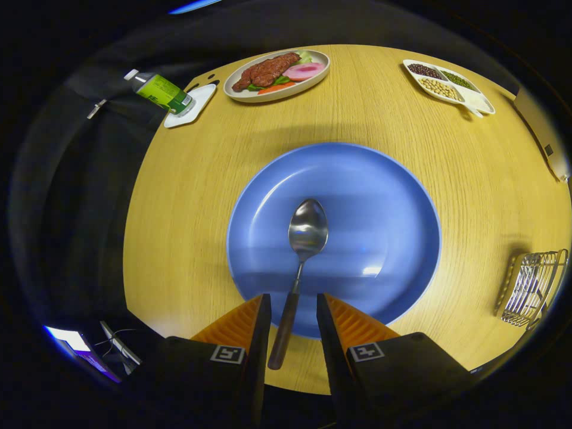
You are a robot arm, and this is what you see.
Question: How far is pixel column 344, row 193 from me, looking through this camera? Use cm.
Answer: 18.6 centimeters

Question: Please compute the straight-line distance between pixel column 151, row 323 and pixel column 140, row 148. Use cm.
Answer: 73.0 centimeters

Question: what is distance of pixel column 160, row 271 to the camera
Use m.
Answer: 0.272 meters

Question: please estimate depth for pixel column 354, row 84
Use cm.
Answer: 22.7 centimeters

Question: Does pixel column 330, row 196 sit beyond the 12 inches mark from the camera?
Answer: no

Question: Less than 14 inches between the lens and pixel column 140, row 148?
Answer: no

